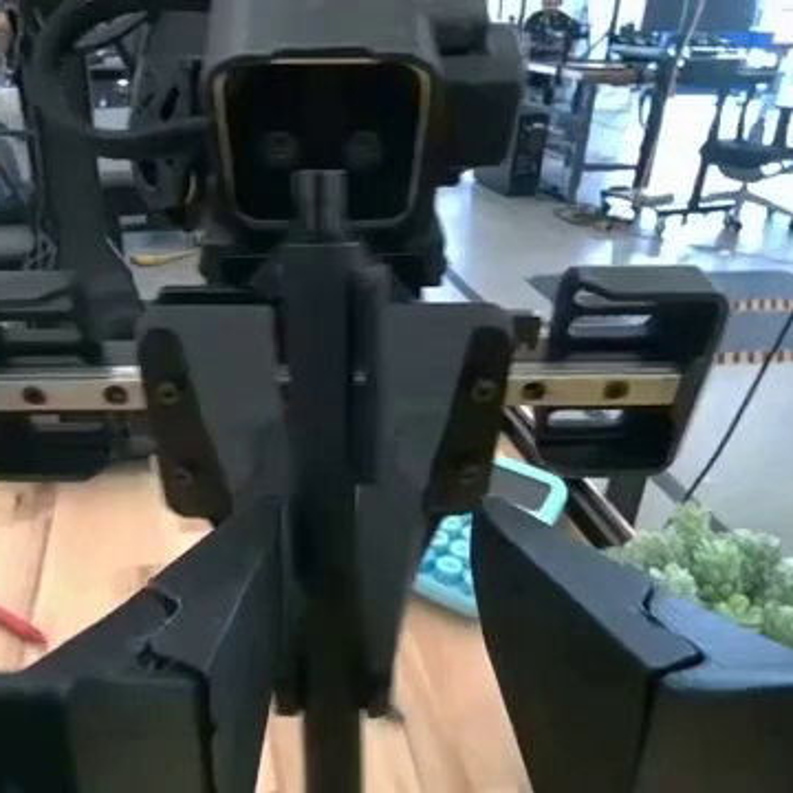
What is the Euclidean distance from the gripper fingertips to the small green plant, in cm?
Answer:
around 26.4 cm
